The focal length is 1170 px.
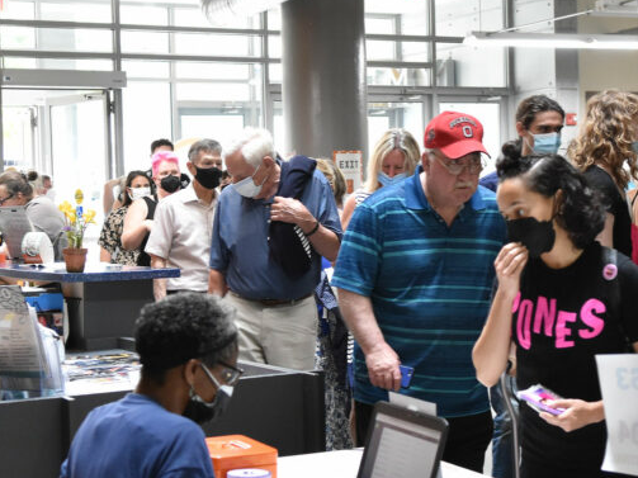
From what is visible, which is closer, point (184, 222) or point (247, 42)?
point (184, 222)

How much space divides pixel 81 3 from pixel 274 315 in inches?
356

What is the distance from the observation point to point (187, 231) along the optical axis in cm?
559

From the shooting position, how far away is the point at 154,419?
2.07 m

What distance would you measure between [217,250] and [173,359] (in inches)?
101

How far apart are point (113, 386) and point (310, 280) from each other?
1.19 m

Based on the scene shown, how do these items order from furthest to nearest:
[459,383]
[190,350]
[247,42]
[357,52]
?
[247,42]
[357,52]
[459,383]
[190,350]

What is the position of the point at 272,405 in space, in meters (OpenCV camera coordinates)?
(-0.15, 0.54, 3.81)

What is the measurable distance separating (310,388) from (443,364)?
736mm

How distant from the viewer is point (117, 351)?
16.7ft

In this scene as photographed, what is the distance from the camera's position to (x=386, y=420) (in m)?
2.43

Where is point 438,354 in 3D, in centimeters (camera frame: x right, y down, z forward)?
(33, 32, 324)

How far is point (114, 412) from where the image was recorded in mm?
2121

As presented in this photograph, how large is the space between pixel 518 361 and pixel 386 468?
531 mm

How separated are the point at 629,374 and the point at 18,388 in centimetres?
261

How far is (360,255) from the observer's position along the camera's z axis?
10.7ft

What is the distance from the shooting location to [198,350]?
221 centimetres

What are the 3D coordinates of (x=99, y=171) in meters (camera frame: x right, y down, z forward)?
(-2.43, -0.75, 13.05)

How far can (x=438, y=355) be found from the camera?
3241 mm

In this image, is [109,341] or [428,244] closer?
[428,244]

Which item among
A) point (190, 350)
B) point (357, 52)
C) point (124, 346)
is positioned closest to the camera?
point (190, 350)

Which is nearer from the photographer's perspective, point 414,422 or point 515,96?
point 414,422

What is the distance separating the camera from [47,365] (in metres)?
3.63
